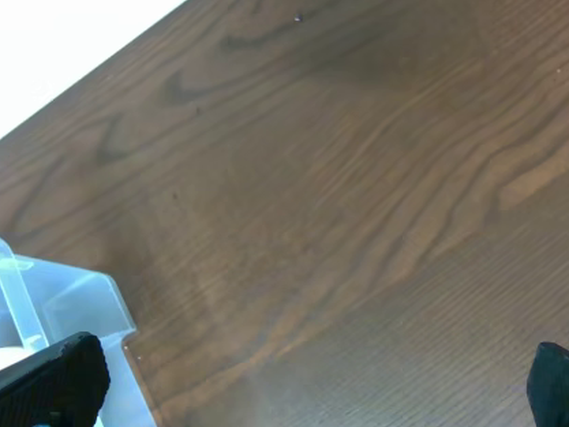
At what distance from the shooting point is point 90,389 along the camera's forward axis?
0.097 metres

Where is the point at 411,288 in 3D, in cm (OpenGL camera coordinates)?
(10.4, -6.1, -35.6)

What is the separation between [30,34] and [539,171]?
44.9 centimetres

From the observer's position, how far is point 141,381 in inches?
15.93

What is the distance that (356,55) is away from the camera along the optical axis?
402mm

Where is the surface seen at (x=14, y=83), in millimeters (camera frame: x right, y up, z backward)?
(-258, 124, -437)

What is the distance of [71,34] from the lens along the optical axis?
42.3 cm

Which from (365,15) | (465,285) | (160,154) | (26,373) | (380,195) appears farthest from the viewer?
(160,154)

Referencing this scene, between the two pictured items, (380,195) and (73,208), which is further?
(73,208)

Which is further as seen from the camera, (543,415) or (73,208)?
(73,208)

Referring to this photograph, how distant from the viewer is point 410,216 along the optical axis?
1.199 feet

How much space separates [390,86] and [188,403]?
33.0 cm

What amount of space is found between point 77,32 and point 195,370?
0.330 metres

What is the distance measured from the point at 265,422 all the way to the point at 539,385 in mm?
323

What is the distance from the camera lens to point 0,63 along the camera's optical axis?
0.409 meters

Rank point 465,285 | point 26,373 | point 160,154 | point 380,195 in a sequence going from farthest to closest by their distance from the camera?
point 160,154
point 380,195
point 465,285
point 26,373

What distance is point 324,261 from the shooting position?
37.9 cm

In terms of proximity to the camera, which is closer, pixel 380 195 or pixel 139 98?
pixel 380 195

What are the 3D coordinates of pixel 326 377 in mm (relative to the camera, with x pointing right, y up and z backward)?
(35, -135, -362)

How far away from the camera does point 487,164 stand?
35.6cm

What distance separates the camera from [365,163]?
0.383 meters

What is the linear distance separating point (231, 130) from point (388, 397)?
27.2 cm

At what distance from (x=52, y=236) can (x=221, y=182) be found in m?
0.186
